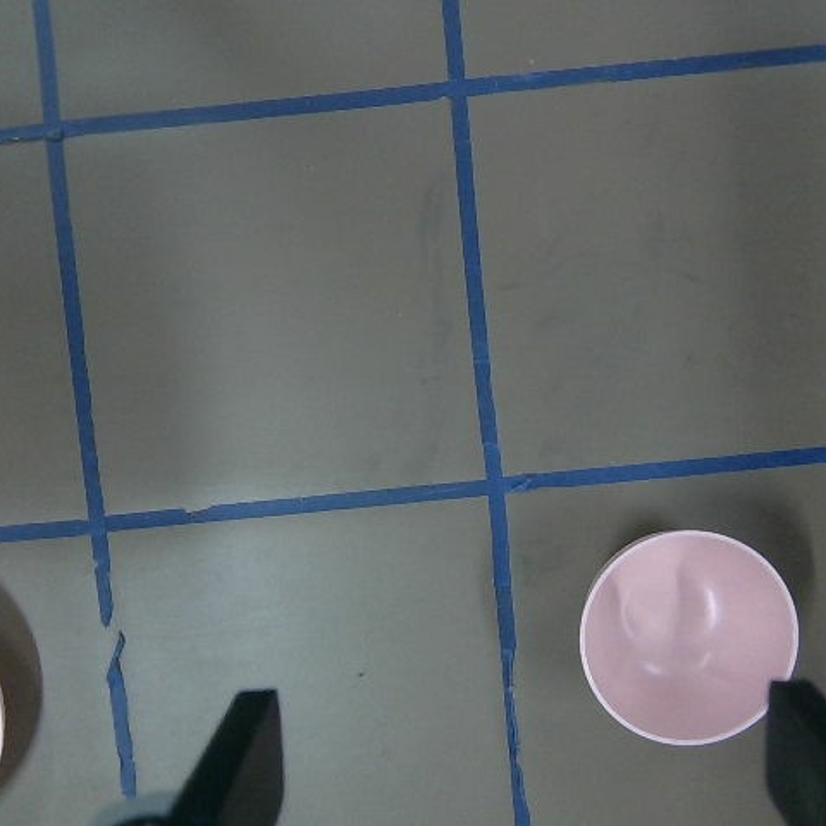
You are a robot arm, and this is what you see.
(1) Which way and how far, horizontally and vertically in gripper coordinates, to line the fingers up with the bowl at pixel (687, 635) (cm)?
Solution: In the gripper's frame, pointing the fingers straight at the bowl at pixel (687, 635) calls for a shift of 12.4 centimetres to the right and 10.9 centimetres down.
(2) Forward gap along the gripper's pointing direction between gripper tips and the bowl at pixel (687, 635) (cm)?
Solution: The forward distance from the fingertips along the approach axis to the bowl at pixel (687, 635) is 31.6 centimetres.
